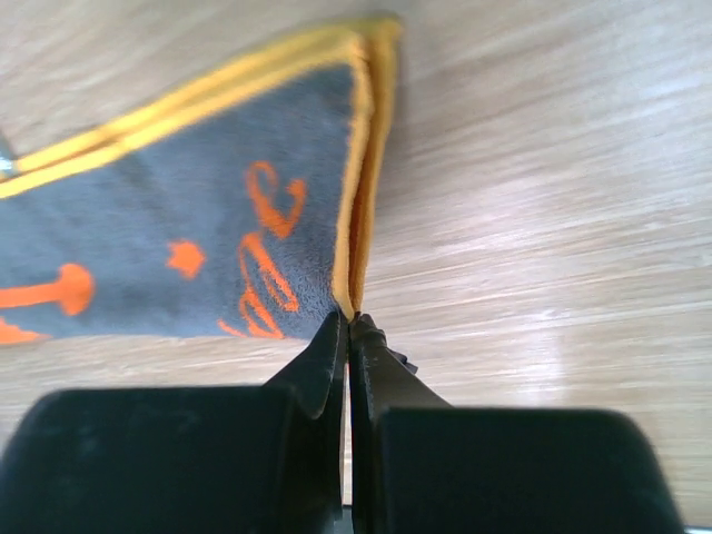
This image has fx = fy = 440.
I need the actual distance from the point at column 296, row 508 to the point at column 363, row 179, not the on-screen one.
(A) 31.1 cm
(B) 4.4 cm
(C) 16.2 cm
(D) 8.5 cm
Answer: (C) 16.2 cm
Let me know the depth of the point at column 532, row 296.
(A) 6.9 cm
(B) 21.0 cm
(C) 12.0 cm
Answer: (B) 21.0 cm
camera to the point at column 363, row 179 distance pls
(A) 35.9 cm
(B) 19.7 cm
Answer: (B) 19.7 cm
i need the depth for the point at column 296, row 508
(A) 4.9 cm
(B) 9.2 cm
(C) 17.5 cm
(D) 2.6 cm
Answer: (A) 4.9 cm
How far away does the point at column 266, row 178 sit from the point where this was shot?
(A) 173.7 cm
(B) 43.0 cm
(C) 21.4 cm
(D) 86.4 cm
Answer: (C) 21.4 cm
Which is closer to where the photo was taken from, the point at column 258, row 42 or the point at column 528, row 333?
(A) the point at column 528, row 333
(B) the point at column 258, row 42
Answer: (B) the point at column 258, row 42
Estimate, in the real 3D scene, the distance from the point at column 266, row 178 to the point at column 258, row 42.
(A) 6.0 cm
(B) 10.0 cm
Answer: (A) 6.0 cm
